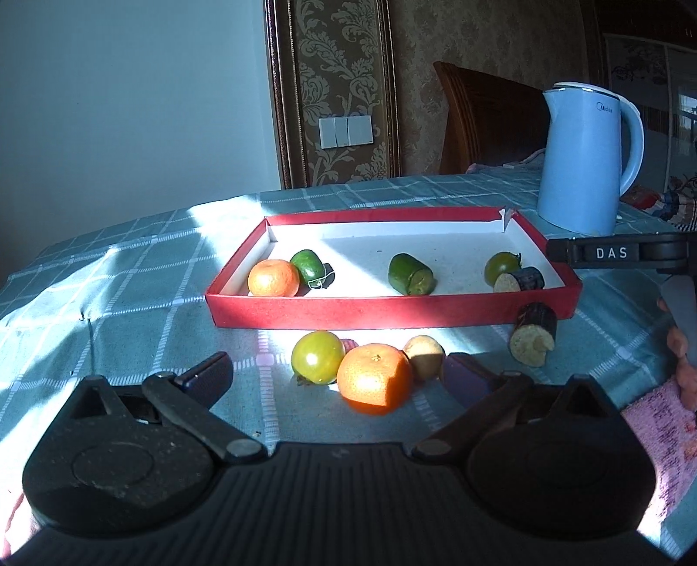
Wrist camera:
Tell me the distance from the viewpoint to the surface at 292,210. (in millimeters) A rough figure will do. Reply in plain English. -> The z-distance from the camera to the surface at 292,210 is 545 millimeters.
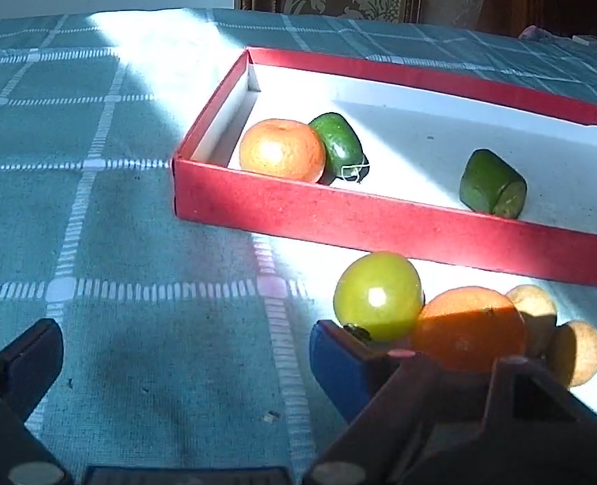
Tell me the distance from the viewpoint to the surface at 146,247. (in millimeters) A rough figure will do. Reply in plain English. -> The z-distance from the camera to the surface at 146,247 is 231 millimeters.
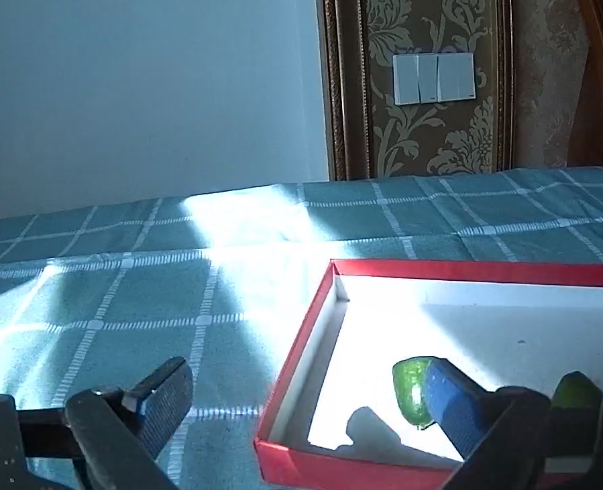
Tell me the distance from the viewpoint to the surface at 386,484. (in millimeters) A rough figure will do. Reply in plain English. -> The z-distance from the camera to the surface at 386,484 is 209 millimeters.
